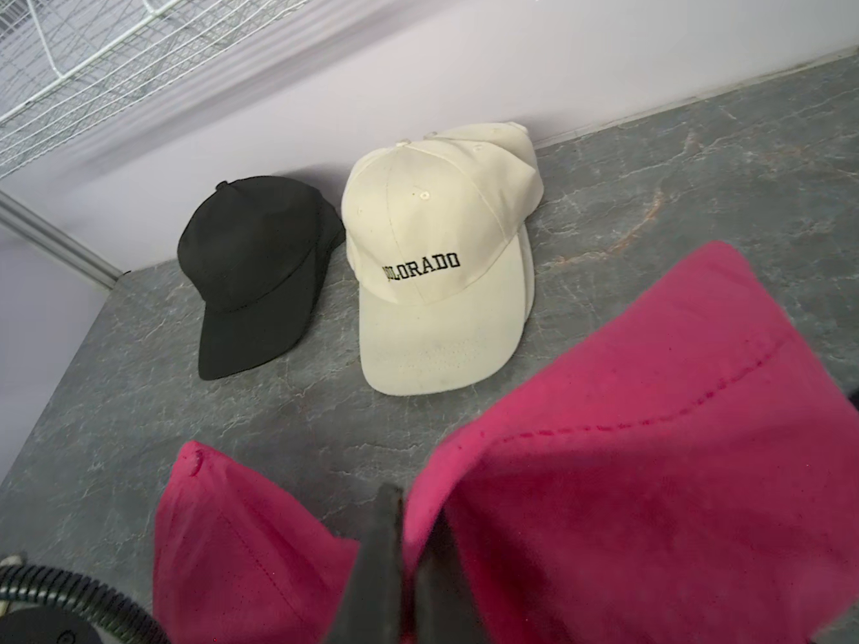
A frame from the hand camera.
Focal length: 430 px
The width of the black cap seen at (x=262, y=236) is 15.9 cm.
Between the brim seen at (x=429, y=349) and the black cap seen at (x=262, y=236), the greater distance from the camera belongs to the black cap.
